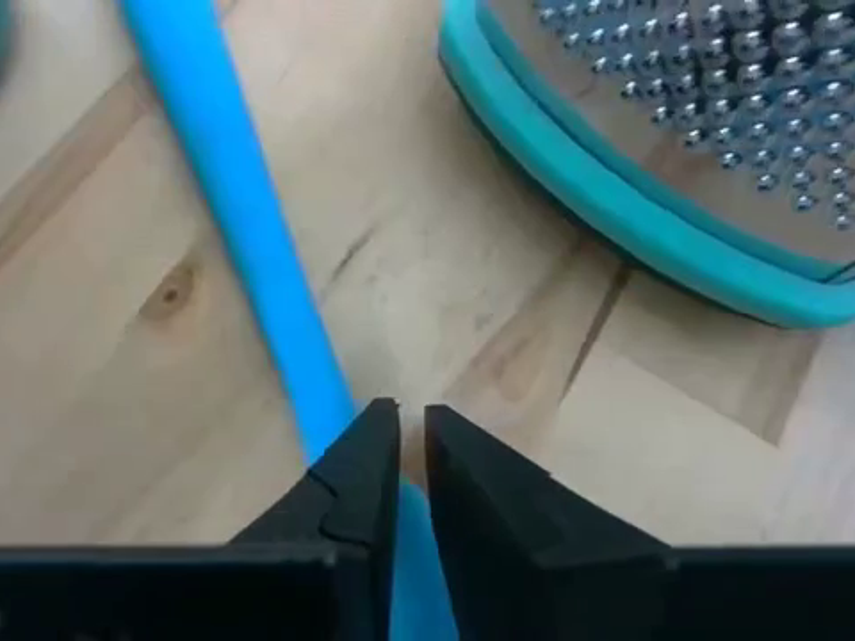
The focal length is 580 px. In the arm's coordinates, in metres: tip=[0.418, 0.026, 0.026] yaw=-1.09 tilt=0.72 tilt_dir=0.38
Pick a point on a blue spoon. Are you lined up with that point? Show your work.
Blue spoon: at (250, 267)
Where the gripper would land if lowered vertically: (397, 441)
Gap right in the image: about -0.033 m
Gap up in the image: about 0.038 m
Image right, in the arm's axes = (cos(yaw), sin(yaw)) = (cos(-1.09), sin(-1.09)) = (0.462, -0.887)
Image up, in the arm's axes = (-sin(yaw), cos(yaw)) = (0.887, 0.462)
Move = gap right * image right + gap up * image up = -0.033 * (0.462, -0.887) + 0.038 * (0.887, 0.462) = (0.018, 0.047) m
New position = tip + move = (0.418, 0.026) + (0.018, 0.047) = (0.436, 0.073) m
Distance to move = sqrt(0.018^2 + 0.047^2) = 0.050 m
Lined up (within 0.02 m)? 0.050 >= 0.02, so no
